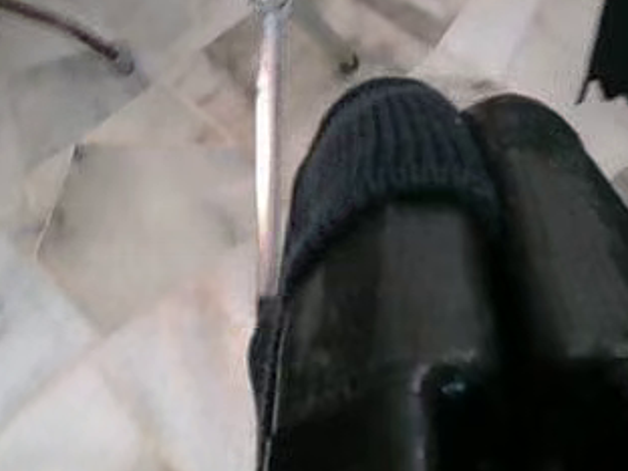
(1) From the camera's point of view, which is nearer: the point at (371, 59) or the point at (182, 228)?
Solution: The point at (182, 228).
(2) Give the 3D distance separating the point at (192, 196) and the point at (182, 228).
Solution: Approximately 5.5 cm.
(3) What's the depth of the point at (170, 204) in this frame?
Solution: Approximately 108.4 cm.
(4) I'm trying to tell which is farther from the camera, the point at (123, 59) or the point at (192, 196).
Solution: The point at (123, 59).
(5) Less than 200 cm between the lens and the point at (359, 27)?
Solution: Yes.
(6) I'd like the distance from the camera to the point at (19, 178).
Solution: Approximately 114.2 cm.
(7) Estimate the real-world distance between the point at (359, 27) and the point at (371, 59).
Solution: Approximately 8.8 cm.
